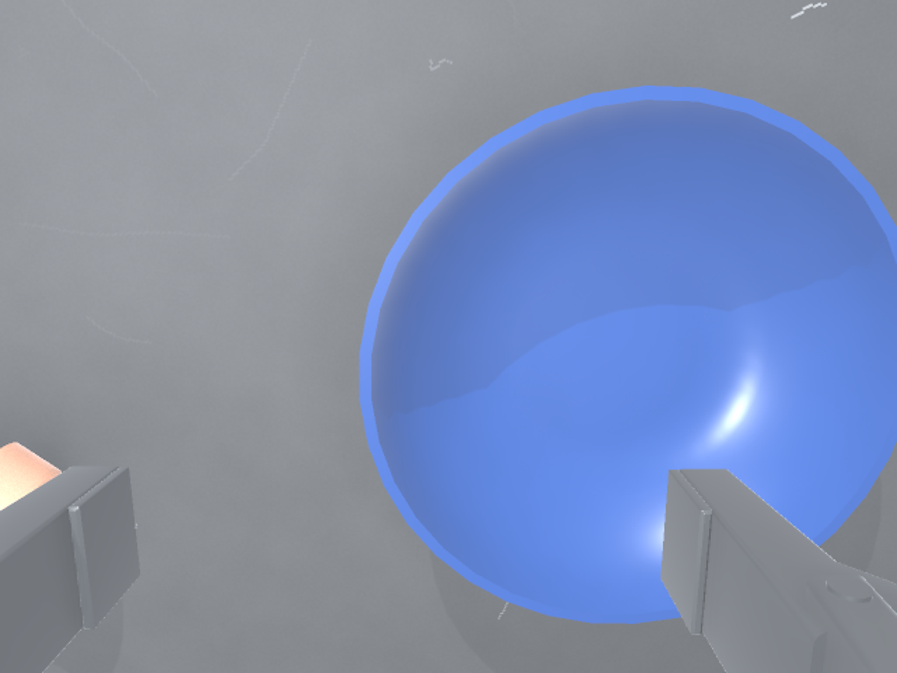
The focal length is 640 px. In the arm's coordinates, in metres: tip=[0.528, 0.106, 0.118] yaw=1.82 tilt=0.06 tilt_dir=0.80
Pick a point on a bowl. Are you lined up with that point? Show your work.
Bowl: at (630, 342)
Where the gripper would land: (412, 392)
Error right in the image ≈ 0.066 m
Error up in the image ≈ 0.010 m
Image right, in the arm's axes = (cos(yaw), sin(yaw)) = (cos(1.82), sin(1.82)) = (-0.247, 0.969)
Image up, in the arm's axes = (-sin(yaw), cos(yaw)) = (-0.969, -0.247)
Move = error right × image right + error up × image up = 0.066 × (-0.247, 0.969) + 0.010 × (-0.969, -0.247) = (-0.026, 0.061) m
Goal = tip + move = (0.528, 0.106) + (-0.026, 0.061) = (0.502, 0.167) m
Distance to move = √((-0.026)² + 0.061²) = 0.066 m
Lined up (within 0.02 m)? 0.066 ≥ 0.02, so no
